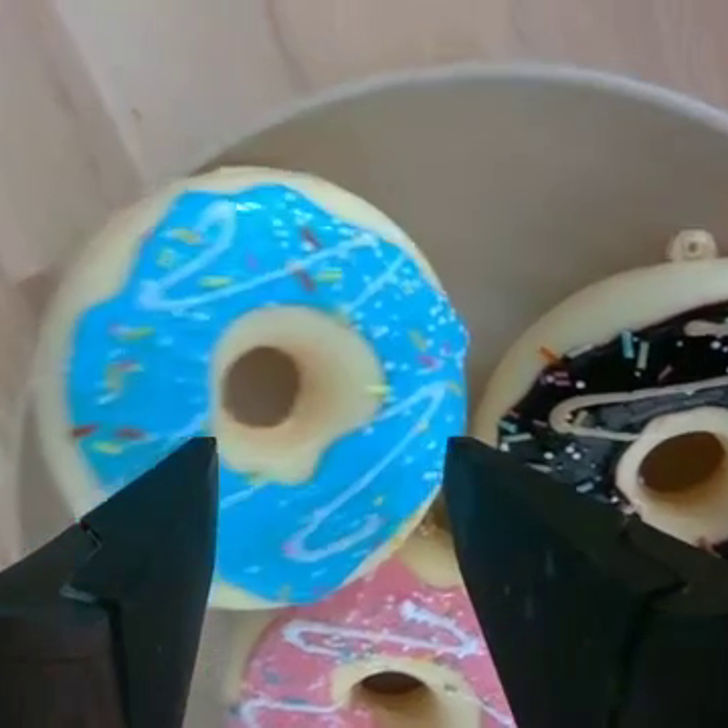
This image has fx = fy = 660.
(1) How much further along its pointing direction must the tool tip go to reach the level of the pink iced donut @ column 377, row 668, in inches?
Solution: Approximately 0.7 inches.
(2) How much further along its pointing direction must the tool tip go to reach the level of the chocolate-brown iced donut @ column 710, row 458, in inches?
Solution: Approximately 0.8 inches.
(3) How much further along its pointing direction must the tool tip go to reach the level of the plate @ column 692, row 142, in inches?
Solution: Approximately 1.1 inches.
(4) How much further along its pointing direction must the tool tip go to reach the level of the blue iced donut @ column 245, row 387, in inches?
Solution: Approximately 1.0 inches.
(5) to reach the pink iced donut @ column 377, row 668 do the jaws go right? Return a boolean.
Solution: True
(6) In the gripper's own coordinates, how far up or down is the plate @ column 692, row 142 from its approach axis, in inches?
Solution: Go 2.0 inches up.
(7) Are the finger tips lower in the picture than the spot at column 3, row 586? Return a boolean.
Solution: False.
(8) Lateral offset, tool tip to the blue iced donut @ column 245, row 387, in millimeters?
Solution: I'd say 18 millimeters left.
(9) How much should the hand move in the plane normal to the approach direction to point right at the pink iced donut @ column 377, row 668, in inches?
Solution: It's 0.4 inches right and 2.3 inches down.
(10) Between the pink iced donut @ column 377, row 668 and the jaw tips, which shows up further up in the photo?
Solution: In the photo, the jaw tips appear further up.
